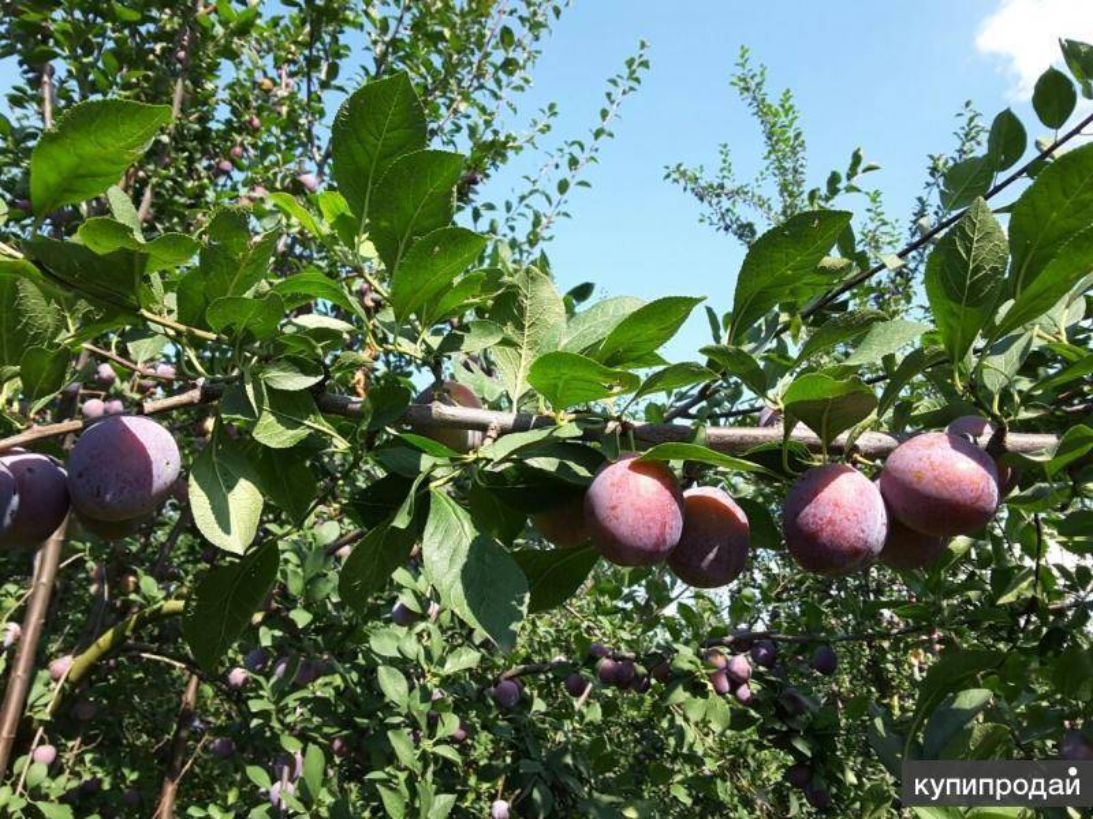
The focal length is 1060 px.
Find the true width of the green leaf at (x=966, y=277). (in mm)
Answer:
27
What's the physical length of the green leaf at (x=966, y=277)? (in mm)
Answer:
58
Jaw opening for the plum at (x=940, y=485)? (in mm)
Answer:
35
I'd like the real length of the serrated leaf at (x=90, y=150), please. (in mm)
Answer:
51
